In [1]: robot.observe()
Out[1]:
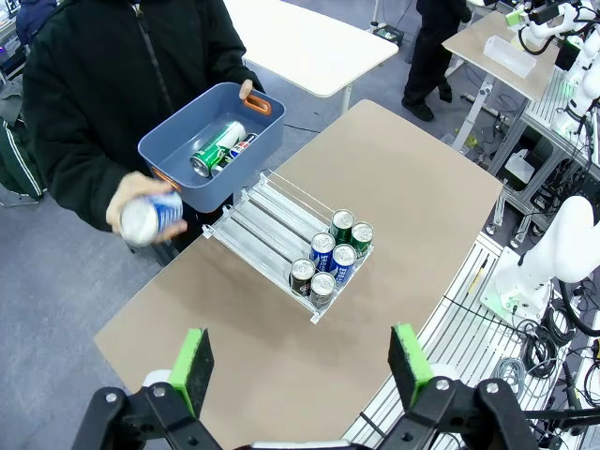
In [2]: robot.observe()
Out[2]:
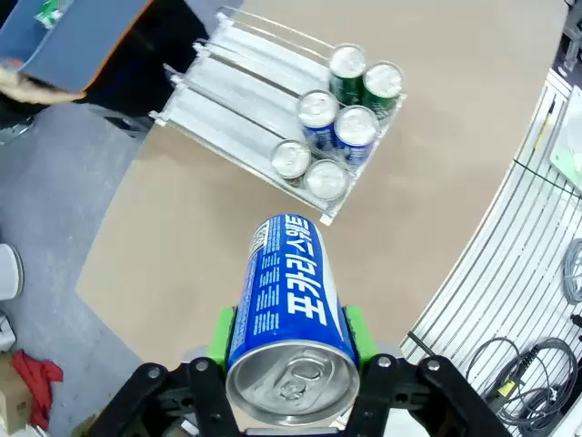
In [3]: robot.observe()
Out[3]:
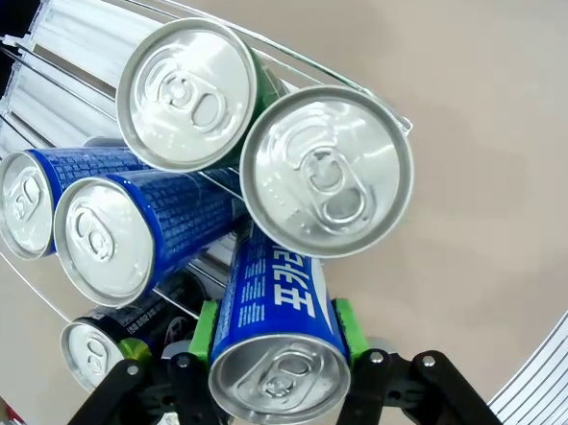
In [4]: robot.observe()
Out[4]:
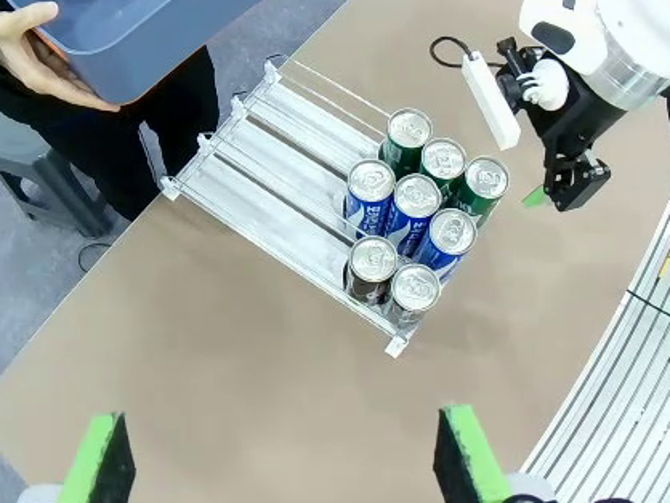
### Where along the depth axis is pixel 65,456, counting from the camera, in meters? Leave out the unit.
0.64

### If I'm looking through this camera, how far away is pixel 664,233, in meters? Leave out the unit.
0.91

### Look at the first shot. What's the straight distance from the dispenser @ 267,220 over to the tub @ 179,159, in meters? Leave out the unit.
0.31

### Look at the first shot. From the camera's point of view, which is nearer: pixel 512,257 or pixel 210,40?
pixel 210,40

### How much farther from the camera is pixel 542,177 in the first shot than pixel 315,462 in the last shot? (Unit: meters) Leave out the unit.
0.97

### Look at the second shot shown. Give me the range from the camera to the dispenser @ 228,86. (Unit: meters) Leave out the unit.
0.55

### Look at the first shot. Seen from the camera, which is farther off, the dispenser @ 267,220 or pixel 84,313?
pixel 84,313

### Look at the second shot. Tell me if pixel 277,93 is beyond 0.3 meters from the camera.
yep

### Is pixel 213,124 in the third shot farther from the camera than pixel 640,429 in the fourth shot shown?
nope

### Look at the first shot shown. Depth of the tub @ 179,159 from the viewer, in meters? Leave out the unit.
0.68

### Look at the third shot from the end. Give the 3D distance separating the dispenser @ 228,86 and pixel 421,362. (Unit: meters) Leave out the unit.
0.56

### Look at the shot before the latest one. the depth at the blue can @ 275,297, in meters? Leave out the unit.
0.12

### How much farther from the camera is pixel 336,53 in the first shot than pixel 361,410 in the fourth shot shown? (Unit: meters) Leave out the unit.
0.67

